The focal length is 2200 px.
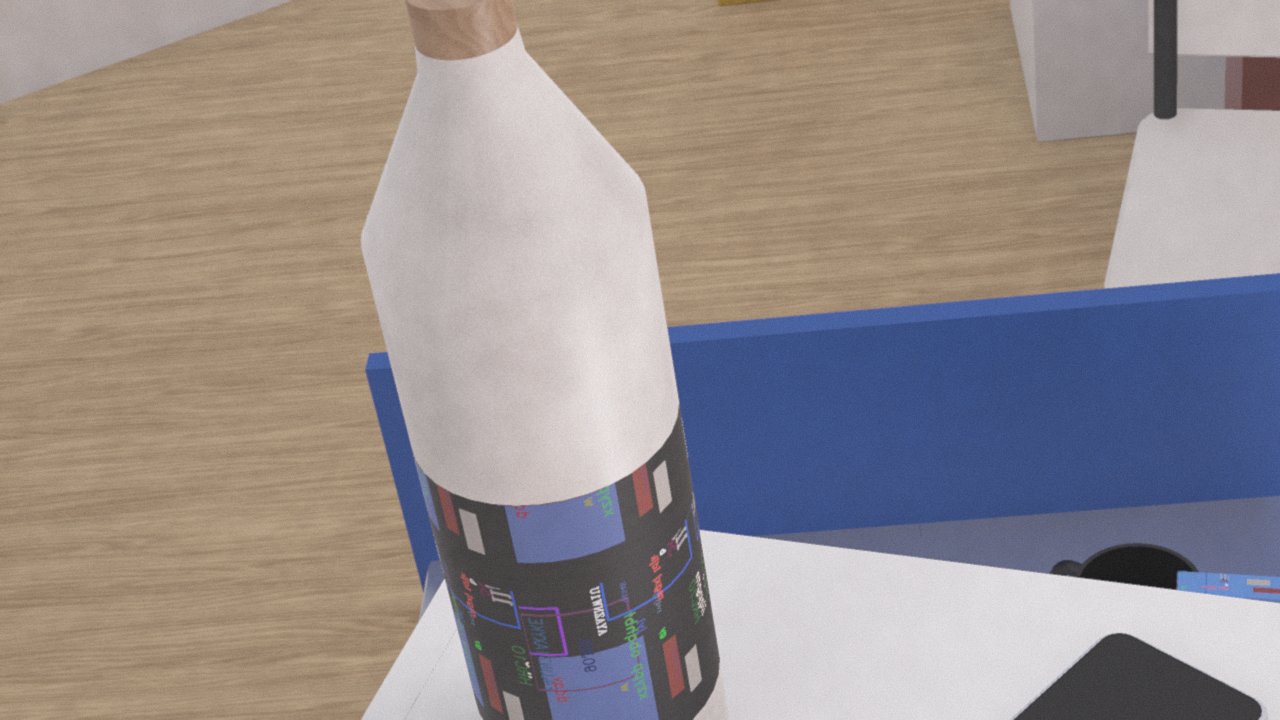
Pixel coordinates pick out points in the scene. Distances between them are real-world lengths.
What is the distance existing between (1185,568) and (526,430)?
0.818 meters

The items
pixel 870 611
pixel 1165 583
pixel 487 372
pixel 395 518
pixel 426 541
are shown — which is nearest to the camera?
pixel 487 372

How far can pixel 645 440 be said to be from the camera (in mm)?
686

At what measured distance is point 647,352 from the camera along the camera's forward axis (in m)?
0.675

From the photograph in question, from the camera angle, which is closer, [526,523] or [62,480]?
[526,523]

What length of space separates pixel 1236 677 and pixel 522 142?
0.345 meters

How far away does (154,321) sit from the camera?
3.482m

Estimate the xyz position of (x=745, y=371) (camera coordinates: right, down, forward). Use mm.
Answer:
(73, 8, 1530)

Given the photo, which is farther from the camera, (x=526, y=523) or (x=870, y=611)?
(x=870, y=611)

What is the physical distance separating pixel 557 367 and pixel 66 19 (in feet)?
12.171

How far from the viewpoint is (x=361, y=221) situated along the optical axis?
3641 mm

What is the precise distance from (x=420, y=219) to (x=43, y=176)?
3.435m

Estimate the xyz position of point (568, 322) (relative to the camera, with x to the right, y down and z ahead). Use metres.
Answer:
(-0.021, -0.011, 0.645)

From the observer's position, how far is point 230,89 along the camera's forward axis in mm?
4084

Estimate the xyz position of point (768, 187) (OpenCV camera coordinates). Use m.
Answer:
(0.207, -0.278, 3.553)

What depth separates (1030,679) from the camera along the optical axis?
0.806 m

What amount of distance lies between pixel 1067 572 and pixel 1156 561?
5.6cm

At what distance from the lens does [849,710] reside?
2.645 ft

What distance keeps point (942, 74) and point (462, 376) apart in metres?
3.205

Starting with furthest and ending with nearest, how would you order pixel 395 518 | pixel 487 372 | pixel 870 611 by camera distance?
pixel 395 518
pixel 870 611
pixel 487 372

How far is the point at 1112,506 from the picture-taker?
5.211ft

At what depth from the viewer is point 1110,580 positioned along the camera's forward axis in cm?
141.2
